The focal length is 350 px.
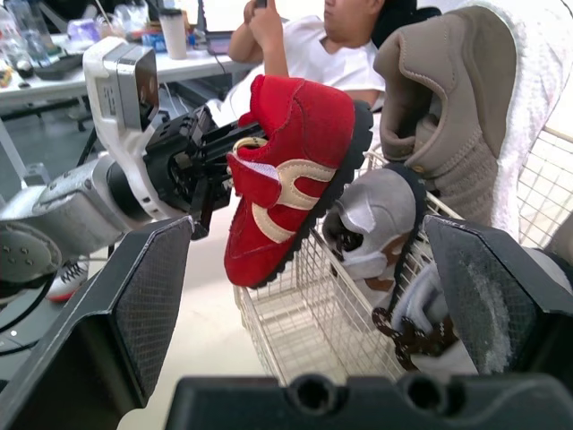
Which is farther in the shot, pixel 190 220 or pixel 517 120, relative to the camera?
pixel 517 120

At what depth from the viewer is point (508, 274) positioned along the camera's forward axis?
0.065 metres

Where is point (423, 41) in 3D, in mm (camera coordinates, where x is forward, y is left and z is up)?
(206, -82, 103)

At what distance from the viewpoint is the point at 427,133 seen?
240mm

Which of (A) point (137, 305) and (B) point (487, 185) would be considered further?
(B) point (487, 185)

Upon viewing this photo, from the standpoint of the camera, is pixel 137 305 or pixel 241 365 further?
pixel 241 365

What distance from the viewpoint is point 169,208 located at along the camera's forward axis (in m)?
0.232

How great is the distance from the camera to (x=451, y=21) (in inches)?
8.23

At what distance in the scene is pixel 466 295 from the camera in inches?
3.13

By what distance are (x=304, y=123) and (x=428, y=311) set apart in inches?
4.62

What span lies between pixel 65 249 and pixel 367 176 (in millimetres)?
222

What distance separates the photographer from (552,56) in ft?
0.672

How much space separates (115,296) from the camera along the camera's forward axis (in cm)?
6.1

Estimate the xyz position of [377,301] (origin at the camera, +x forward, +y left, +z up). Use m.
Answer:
(0.276, -0.073, -0.069)

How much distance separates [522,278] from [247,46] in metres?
1.230

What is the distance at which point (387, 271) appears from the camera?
264 millimetres

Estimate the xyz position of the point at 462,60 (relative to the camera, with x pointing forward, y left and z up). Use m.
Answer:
(0.202, -0.105, 0.091)

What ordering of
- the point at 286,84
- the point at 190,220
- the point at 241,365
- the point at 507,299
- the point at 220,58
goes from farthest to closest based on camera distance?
the point at 220,58
the point at 241,365
the point at 286,84
the point at 190,220
the point at 507,299

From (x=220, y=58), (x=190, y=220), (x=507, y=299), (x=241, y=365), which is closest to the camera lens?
(x=507, y=299)

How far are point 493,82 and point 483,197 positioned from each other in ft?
0.253

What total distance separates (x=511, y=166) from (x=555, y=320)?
0.220m

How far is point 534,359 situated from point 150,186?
8.32 inches

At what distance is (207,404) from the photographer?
1.72 inches
